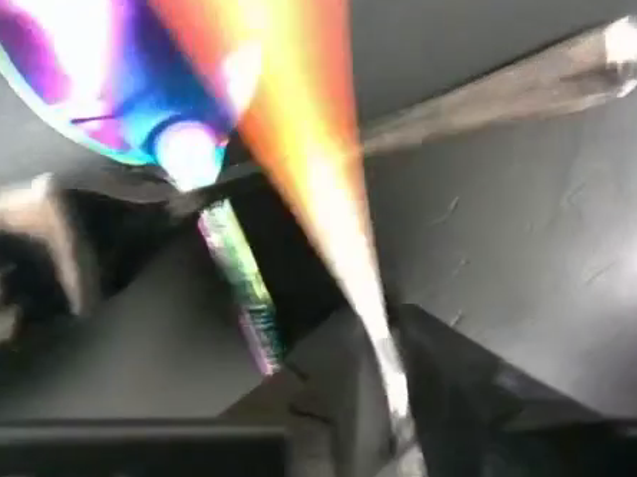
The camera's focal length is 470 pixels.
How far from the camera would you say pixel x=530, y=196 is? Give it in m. 0.100 m from the camera.
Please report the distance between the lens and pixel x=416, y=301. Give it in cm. The depth is 10.1 cm.
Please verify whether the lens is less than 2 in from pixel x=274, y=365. no
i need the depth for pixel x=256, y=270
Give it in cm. 9.3 cm or so.
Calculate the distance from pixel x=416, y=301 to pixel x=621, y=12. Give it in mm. They're about 74 mm apart.
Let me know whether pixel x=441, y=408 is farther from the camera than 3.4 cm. yes
